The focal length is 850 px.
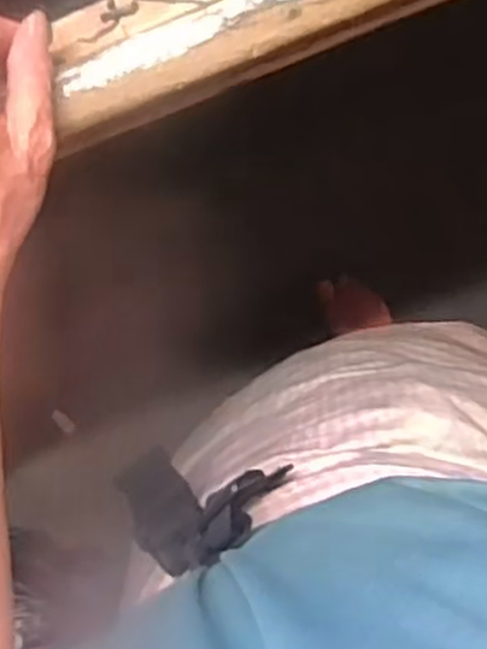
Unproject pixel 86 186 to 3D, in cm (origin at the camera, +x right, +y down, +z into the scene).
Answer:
(-25.9, -22.8, 138.5)

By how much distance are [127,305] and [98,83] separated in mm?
1023

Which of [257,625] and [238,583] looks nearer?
[257,625]

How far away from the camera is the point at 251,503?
48.3 cm

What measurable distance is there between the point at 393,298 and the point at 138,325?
440mm

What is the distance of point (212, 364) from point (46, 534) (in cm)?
39.0

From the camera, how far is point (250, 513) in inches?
18.77

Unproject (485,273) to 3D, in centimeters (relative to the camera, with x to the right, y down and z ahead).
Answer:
(39.7, -8.4, 142.2)

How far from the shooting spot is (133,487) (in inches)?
20.76

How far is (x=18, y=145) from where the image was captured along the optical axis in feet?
1.309

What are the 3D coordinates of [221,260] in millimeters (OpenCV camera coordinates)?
(-40, -111, 1471)

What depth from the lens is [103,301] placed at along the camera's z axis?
142.6 centimetres

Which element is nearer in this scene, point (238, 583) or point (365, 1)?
point (238, 583)

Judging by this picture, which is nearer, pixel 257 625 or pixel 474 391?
pixel 257 625

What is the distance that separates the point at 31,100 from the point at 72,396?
41.16 inches

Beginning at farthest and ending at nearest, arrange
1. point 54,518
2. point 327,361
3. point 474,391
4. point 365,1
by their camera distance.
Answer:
point 54,518, point 327,361, point 474,391, point 365,1

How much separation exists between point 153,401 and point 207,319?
16.8 centimetres

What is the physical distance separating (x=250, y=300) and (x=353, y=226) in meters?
0.219

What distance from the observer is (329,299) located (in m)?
1.413

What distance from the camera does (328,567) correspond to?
1.166 ft

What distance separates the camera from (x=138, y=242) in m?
1.434

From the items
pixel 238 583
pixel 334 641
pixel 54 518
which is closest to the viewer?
pixel 334 641

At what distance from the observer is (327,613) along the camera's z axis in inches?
12.92
